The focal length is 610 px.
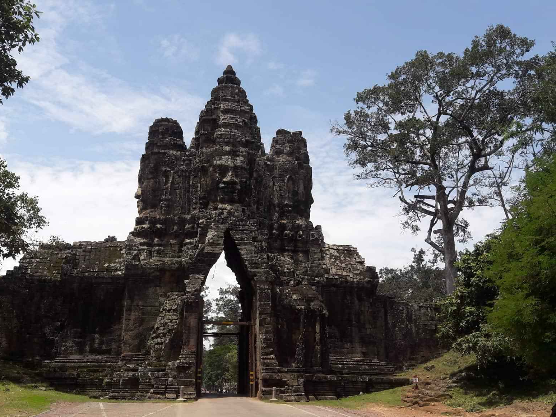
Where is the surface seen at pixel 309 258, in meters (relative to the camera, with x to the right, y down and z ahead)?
(1.24, 1.97, 24.38)

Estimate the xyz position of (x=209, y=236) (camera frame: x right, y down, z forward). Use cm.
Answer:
(-235, 94, 2080)

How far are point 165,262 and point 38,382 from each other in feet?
18.7

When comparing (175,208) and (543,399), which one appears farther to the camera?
(175,208)

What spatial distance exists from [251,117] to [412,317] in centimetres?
1066

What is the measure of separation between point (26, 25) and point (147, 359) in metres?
11.7

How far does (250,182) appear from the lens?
924 inches

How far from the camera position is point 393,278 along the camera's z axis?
4984 centimetres

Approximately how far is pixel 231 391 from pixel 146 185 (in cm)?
2536

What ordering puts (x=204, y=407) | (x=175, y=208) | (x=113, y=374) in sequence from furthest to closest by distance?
(x=175, y=208)
(x=113, y=374)
(x=204, y=407)

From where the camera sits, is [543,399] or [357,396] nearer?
[543,399]

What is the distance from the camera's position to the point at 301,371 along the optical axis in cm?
1957

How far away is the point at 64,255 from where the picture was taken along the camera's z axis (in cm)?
2323

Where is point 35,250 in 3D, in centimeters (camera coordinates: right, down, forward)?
(-945, 165, 2349)

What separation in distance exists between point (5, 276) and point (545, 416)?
1801 centimetres

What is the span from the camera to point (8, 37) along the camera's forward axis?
11.9 metres

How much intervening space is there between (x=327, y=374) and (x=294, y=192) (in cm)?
793

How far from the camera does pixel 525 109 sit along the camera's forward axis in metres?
29.2

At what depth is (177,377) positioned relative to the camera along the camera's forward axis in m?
17.9

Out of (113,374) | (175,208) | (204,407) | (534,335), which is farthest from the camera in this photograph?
(175,208)

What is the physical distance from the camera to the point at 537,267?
1142 cm

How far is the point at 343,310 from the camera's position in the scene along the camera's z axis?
24.0 m
